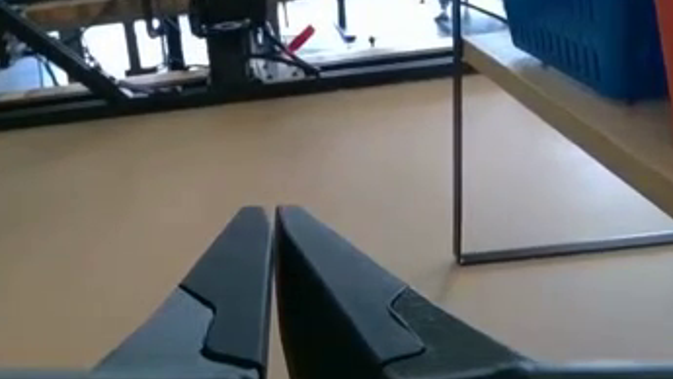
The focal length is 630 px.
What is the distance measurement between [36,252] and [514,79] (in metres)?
0.364

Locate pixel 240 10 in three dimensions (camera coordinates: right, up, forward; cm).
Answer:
(-11.0, 20.5, 70.8)

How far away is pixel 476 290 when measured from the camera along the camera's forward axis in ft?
1.387

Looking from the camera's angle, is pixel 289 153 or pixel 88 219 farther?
pixel 289 153

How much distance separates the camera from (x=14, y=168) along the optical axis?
0.608 meters

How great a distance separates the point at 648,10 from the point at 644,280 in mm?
218

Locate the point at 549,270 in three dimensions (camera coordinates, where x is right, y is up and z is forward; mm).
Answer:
(134, -51, 442)

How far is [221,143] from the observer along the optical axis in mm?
646

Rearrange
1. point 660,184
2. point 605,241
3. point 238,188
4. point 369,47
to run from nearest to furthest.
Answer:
point 660,184 → point 605,241 → point 238,188 → point 369,47

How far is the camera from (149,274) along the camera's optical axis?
44.3cm

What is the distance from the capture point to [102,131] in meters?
0.695

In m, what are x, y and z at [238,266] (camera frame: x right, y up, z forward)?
(-0.013, -0.010, 0.080)

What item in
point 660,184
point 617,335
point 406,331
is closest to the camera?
point 406,331

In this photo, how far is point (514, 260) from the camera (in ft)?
1.481

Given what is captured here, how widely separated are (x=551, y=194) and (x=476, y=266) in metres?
0.123

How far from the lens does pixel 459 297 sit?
16.42 inches

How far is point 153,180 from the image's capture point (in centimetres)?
57.5

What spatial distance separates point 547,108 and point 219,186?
1.072ft

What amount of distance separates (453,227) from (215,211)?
0.616ft

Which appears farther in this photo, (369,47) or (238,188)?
(369,47)

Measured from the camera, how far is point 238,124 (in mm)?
696

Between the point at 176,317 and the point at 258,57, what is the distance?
28.30 inches

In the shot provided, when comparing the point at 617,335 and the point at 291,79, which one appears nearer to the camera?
the point at 617,335
